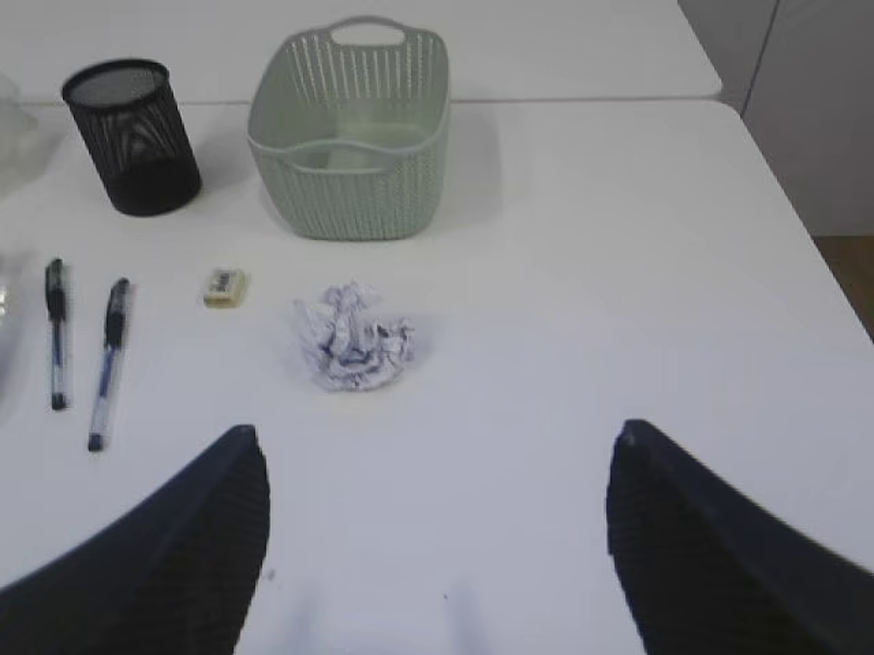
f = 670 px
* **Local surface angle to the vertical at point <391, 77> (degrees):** 9 degrees
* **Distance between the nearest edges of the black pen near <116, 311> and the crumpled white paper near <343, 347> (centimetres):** 12.8 centimetres
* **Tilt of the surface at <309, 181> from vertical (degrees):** 11 degrees
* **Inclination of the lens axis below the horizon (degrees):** 48 degrees
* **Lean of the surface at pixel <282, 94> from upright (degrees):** 6 degrees
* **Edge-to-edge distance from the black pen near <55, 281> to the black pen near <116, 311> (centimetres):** 1.8 centimetres
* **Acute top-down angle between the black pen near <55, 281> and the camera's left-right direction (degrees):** 66 degrees
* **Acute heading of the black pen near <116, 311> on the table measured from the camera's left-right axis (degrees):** 78 degrees
